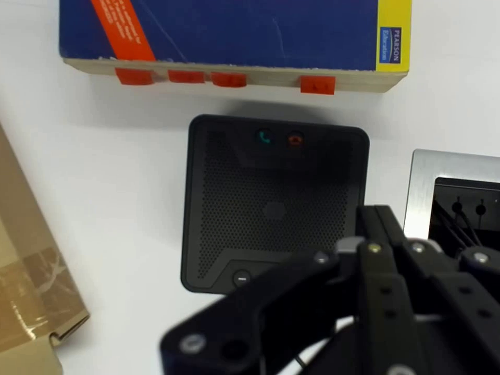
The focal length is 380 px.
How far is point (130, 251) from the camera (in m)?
0.323
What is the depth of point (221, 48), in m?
0.268
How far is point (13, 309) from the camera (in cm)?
27.3
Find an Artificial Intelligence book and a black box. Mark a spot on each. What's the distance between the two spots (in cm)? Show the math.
Artificial Intelligence book: at (258, 31), depth ≈ 26.8 cm
Black box: at (274, 203), depth ≈ 25.3 cm
Difference across the image ≈ 12.1 cm
Depth difference = 26.8 − 25.3 = 1.5 cm
Straight-line distance = √(difference across the image² + depth difference²) = √(12.1² + 1.5²) = 12.2 cm
